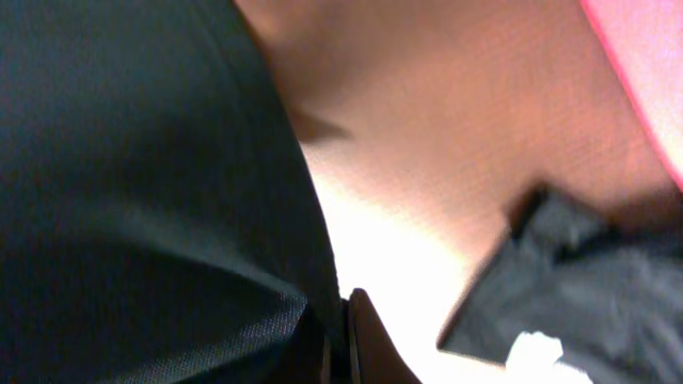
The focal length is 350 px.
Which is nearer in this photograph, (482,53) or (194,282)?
(482,53)

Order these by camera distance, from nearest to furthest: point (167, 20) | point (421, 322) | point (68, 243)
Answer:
point (167, 20) < point (68, 243) < point (421, 322)

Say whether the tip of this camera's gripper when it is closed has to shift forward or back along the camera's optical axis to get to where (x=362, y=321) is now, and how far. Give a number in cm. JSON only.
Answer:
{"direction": "back", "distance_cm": 1.9}

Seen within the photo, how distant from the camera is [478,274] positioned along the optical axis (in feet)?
0.68

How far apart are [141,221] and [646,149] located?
0.891ft

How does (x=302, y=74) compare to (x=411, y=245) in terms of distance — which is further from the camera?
(x=411, y=245)

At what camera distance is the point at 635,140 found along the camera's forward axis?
0.582ft

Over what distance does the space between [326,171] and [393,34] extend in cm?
7.4

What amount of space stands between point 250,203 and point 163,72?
7.9cm

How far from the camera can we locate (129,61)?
17.0 centimetres

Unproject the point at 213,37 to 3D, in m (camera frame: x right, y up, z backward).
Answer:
(-0.060, 0.074, -0.166)

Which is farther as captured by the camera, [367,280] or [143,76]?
[367,280]

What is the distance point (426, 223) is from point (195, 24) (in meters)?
0.15

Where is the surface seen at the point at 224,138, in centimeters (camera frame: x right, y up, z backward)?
(-6.0, 2.8, -18.4)

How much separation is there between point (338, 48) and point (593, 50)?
0.12 meters

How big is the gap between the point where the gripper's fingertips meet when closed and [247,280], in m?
0.11

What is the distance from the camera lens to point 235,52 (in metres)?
0.17

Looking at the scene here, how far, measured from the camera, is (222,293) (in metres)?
0.19

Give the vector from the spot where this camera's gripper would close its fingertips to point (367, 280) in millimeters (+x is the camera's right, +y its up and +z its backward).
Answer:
(18, -19, -113)

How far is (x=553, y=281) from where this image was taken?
204mm

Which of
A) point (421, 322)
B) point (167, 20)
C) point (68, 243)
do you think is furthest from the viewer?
point (421, 322)

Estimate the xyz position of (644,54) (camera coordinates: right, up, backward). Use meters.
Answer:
(0.143, 0.063, -0.161)

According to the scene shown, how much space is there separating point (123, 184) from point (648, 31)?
0.883 feet

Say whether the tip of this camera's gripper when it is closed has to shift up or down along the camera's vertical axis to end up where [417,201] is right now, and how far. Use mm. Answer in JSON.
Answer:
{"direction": "up", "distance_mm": 29}

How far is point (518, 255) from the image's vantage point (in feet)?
0.65

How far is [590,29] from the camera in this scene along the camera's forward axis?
0.16m

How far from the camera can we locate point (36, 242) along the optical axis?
18.3 centimetres
